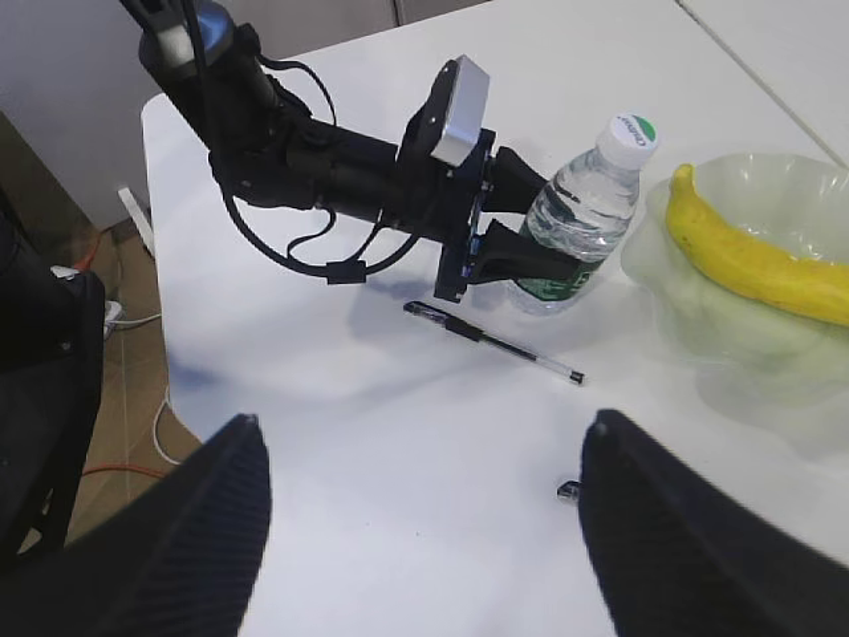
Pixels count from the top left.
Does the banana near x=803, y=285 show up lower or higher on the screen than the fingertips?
Higher
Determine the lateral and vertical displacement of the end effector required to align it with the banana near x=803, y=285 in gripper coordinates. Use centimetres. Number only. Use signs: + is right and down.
28.1, 11.8
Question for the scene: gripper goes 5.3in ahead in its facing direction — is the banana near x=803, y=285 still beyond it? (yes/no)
Yes
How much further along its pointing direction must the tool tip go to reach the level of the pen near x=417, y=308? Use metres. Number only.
0.380
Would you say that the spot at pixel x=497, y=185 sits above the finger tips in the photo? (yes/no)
Yes
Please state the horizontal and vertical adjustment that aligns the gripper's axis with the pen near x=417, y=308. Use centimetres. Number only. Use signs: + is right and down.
0.4, 15.9
